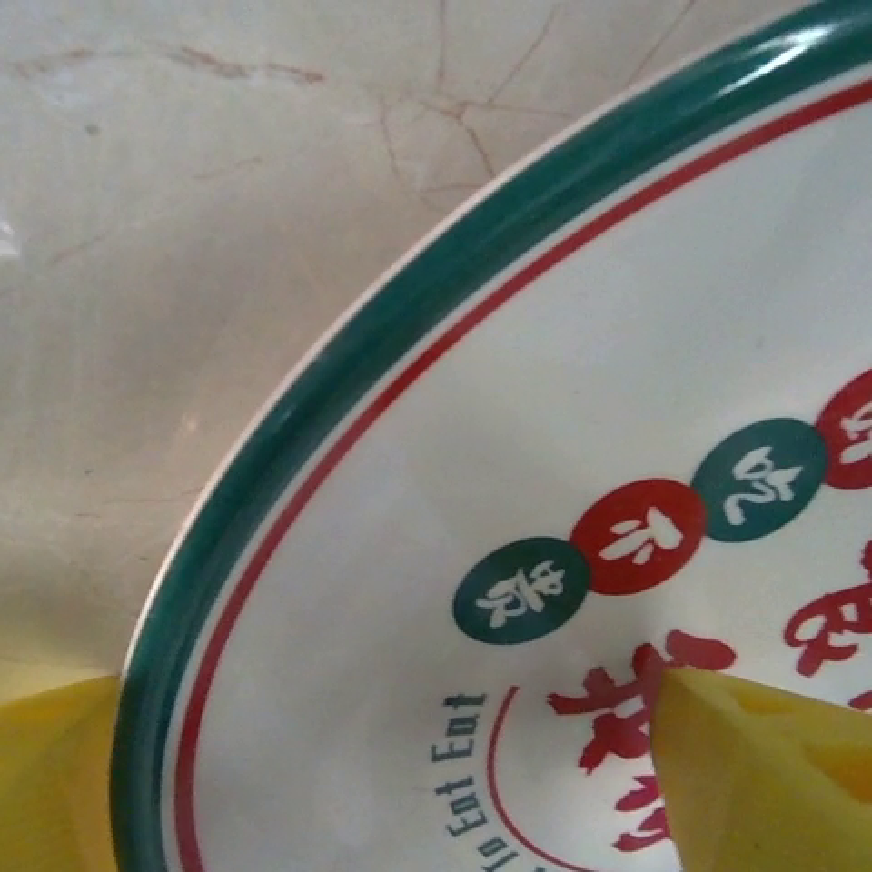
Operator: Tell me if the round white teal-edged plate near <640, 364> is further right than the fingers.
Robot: Yes
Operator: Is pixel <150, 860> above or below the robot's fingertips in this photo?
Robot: Below
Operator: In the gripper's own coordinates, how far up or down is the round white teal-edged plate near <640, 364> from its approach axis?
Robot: 4.9 cm up
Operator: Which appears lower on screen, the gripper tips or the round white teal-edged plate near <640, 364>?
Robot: The gripper tips
